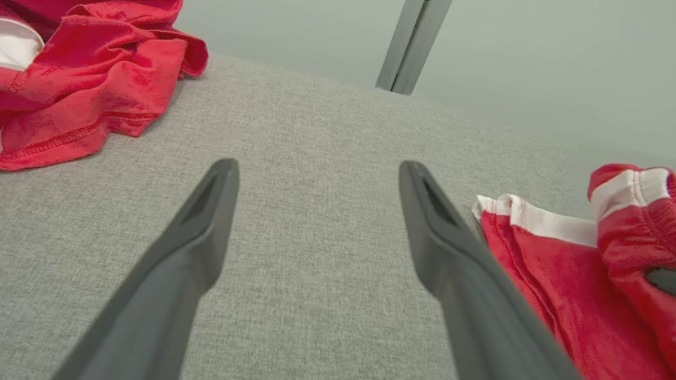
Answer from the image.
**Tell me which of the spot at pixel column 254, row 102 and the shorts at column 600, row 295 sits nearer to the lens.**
The shorts at column 600, row 295

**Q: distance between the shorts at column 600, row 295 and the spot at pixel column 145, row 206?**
Approximately 0.280m

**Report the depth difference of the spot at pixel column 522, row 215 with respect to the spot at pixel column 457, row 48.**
Approximately -0.437m

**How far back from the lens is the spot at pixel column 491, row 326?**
Approximately 0.069m

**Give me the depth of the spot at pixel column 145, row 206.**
Approximately 0.224m

